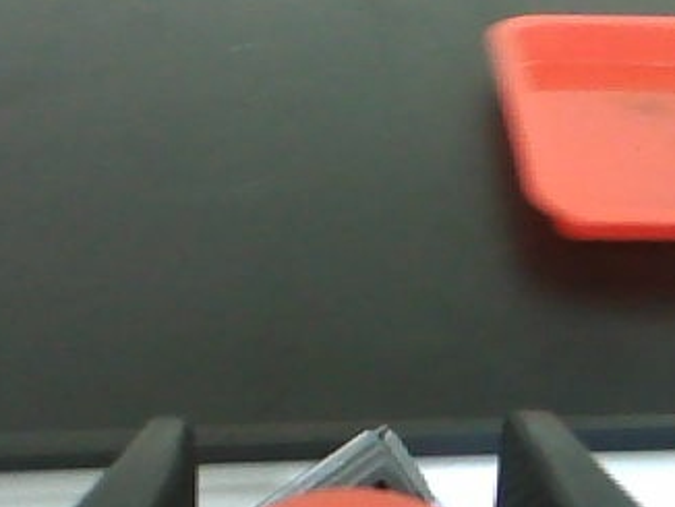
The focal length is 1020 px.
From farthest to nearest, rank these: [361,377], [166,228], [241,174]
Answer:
[241,174]
[166,228]
[361,377]

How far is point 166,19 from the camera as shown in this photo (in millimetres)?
821

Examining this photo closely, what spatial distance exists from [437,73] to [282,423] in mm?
359

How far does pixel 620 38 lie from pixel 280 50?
0.255 m

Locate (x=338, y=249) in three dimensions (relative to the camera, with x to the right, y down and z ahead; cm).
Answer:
(0.1, -0.2, 58.8)

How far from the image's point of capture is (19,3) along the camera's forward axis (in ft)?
2.755

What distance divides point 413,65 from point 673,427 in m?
0.370

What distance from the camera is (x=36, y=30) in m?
0.802

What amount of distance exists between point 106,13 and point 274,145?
0.246m

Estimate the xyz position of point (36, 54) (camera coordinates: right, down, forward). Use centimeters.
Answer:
(-22.5, -14.9, 76.7)

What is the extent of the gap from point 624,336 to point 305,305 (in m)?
0.169

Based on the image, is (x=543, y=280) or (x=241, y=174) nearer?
(x=543, y=280)

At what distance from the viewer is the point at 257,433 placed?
482mm

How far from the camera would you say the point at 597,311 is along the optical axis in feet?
1.805

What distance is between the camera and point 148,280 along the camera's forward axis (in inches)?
22.26

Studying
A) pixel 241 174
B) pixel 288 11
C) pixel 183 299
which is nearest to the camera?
pixel 183 299

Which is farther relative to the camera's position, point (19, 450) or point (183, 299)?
point (183, 299)

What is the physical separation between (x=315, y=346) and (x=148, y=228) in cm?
14.0

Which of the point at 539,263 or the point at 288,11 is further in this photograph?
the point at 288,11

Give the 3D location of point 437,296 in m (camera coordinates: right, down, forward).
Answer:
(0.055, 0.024, 0.558)

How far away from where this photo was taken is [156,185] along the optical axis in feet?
2.088

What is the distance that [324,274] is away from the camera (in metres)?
0.571

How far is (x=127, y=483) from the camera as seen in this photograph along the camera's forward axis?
100mm
